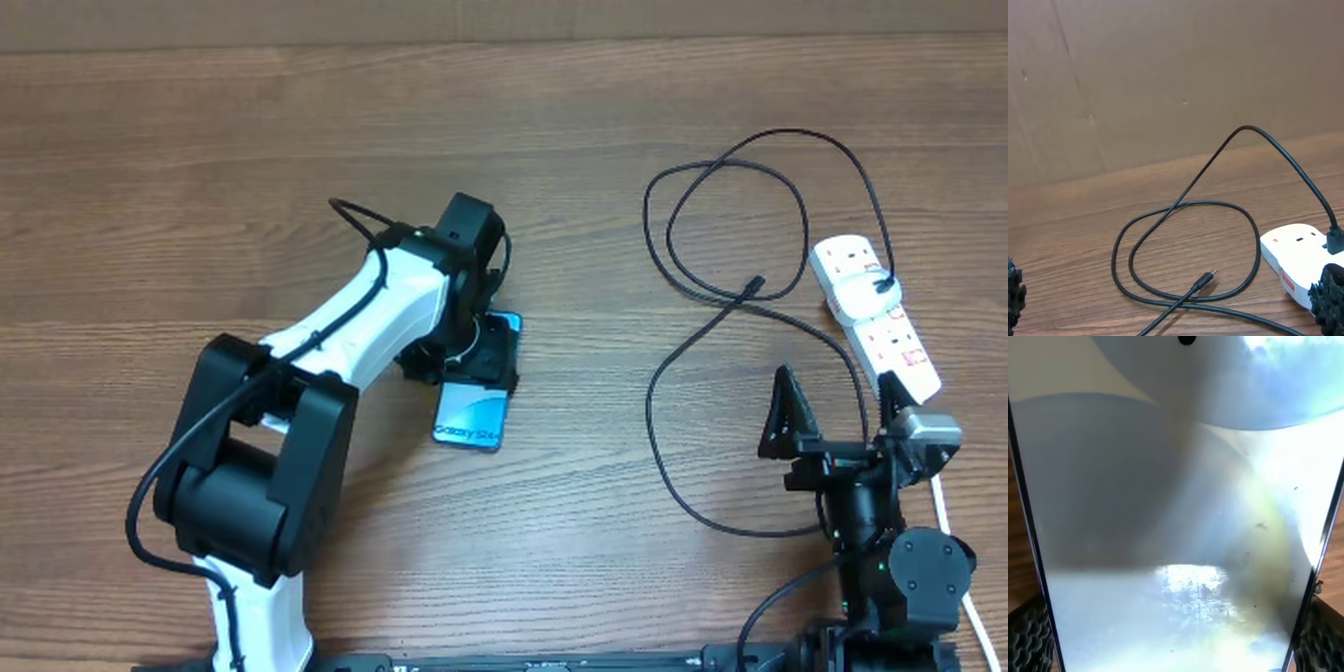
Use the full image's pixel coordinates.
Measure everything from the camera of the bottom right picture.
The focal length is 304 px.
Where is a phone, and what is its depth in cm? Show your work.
Location: (1181, 504)
Opposite edges: (1023, 504), (1339, 504)
Size in pixels = 1339 - 1023 = 316 px
True size ≈ 7.6 cm
Distance from the camera = focal length × true size / size in pixels = 304 × 7.6 / 316 = 7.3 cm
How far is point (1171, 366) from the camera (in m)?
0.060
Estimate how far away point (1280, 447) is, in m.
0.067
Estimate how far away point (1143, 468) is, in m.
0.070
